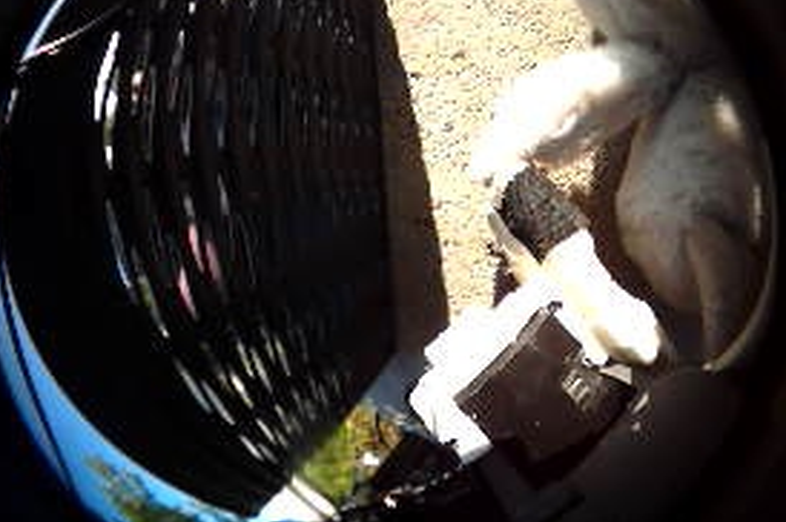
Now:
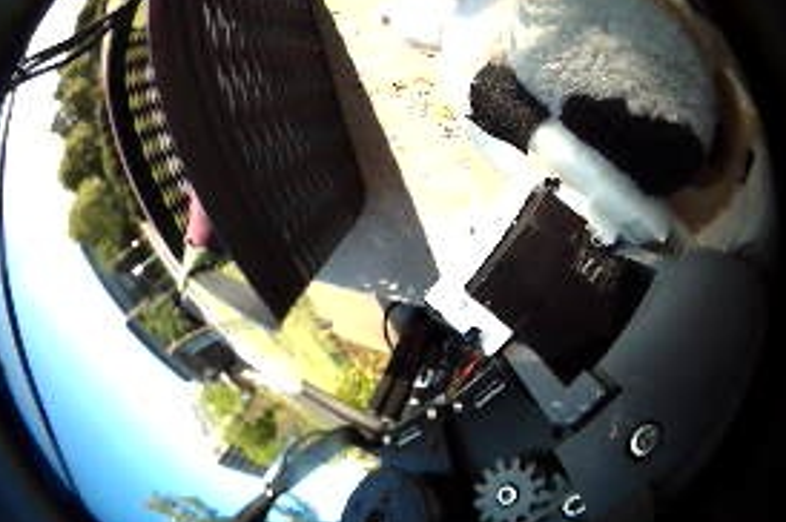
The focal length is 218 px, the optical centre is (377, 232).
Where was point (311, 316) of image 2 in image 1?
hidden
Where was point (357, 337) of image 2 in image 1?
hidden
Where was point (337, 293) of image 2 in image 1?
hidden
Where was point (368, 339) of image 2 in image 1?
hidden
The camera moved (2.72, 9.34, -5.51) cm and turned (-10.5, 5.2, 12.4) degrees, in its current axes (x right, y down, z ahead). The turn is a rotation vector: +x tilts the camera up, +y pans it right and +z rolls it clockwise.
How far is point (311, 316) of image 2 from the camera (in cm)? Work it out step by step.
Same point in image 1: hidden, so can't triangulate
Depth by eye ≈ 206.3 cm
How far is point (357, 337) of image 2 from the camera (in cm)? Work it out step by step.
Same point in image 1: hidden, so can't triangulate
Depth by eye ≈ 186.8 cm
